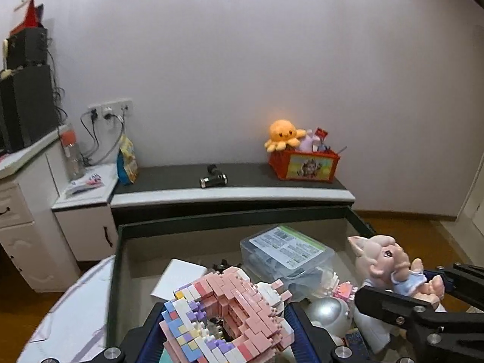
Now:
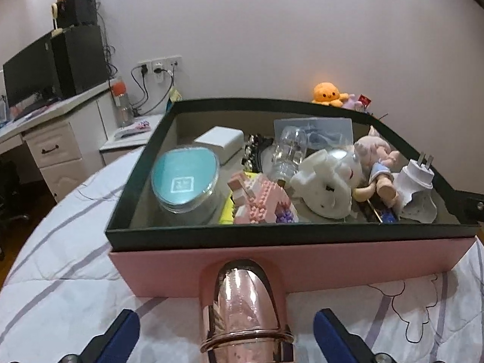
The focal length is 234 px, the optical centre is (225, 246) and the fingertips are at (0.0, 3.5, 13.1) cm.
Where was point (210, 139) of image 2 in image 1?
[168, 288]
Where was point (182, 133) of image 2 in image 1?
[137, 258]
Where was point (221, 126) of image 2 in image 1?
[180, 260]
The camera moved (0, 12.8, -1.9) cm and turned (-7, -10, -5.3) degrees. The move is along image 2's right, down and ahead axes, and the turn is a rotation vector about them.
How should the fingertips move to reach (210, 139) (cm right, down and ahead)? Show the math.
Match in image 1: (168, 288)
Lens distortion: too large to triangulate
Depth by eye ≈ 23.4 cm
Right of the camera ≈ -1.6 cm
Down from the camera ≈ -11.6 cm
Offset = (right, down, depth) - fingertips = (-1.6, -11.6, 23.4) - (0.0, 3.5, 13.1) = (-1.6, -15.1, 10.3) cm
Between the fingers? no
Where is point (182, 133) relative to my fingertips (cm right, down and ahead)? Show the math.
Match in image 1: (137, 258)
Lens distortion: too large to triangulate
Depth by eye ≈ 27.7 cm
Right of the camera ≈ -5.6 cm
Down from the camera ≈ -14.8 cm
Offset = (right, down, depth) - fingertips = (-5.6, -14.8, 27.7) - (0.0, 3.5, 13.1) = (-5.6, -18.3, 14.6) cm
Between the fingers? no
